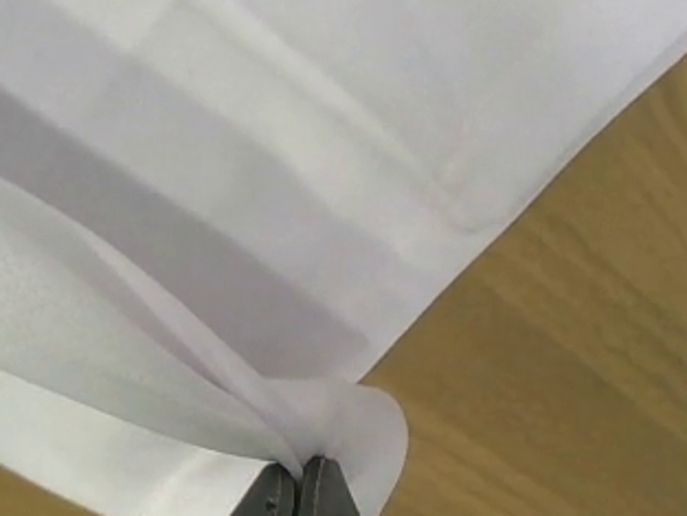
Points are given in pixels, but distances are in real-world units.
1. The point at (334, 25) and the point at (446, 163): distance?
Measured in 3D, the distance from the point at (334, 25) to the point at (446, 163) is 3.3 cm.
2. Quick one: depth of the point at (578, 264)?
Measured from the camera, the point at (578, 264) is 18.4 cm away.
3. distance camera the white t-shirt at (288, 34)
From the viewpoint of this photo, the white t-shirt at (288, 34) is 15.4 cm away.
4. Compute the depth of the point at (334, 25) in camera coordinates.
From the viewpoint of this photo, the point at (334, 25) is 15.4 cm away.
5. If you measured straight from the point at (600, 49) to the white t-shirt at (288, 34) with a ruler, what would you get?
The distance separating the point at (600, 49) and the white t-shirt at (288, 34) is roughly 5.4 cm.
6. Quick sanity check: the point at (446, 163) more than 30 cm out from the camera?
no
